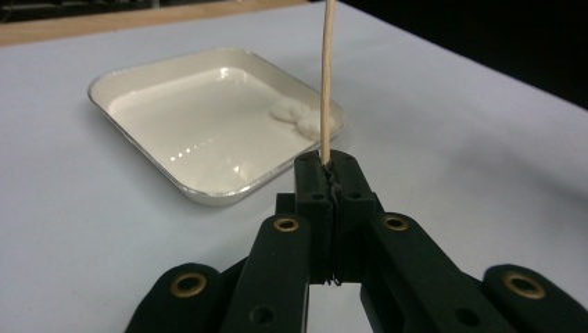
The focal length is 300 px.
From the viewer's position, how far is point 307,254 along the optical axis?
63 millimetres

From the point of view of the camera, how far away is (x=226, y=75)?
11.37 inches

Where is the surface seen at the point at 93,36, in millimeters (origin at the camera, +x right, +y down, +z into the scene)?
(-200, -130, 298)

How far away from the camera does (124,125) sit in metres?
0.214

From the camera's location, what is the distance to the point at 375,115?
0.291 metres

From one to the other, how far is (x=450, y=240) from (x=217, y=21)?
36.0 cm

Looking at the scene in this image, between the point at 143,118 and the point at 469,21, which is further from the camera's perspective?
the point at 469,21

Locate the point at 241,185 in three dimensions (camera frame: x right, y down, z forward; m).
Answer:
(-0.034, 0.012, 0.196)

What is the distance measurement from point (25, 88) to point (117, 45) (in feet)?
0.319

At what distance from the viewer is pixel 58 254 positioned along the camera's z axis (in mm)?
144

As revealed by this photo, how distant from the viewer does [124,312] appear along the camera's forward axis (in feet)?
0.433

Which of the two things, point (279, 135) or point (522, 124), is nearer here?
point (279, 135)

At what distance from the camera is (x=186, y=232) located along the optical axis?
0.165 m

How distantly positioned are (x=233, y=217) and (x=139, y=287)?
0.195 ft

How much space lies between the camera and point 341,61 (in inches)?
14.37

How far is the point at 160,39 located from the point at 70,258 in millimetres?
255

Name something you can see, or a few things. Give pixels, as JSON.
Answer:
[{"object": "thin wooden skewer", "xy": [327, 77]}, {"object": "tray", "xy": [208, 190]}]

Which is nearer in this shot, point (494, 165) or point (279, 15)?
point (494, 165)
